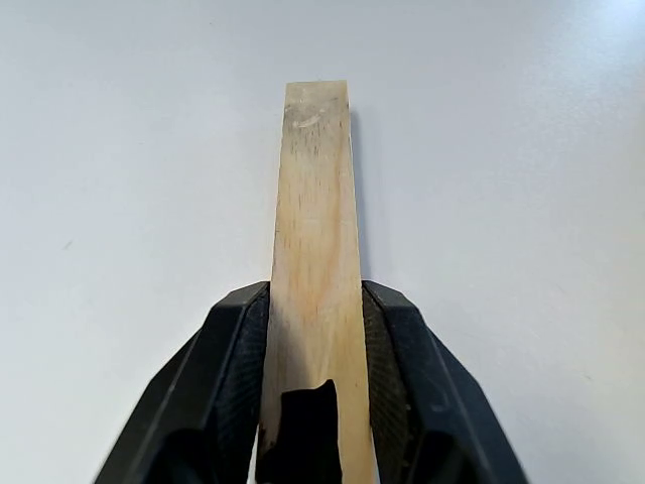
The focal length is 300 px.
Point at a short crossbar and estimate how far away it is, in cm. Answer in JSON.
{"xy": [316, 183], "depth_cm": 11.2}
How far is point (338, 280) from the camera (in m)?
0.10
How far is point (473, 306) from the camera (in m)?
0.11
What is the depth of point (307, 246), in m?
0.10
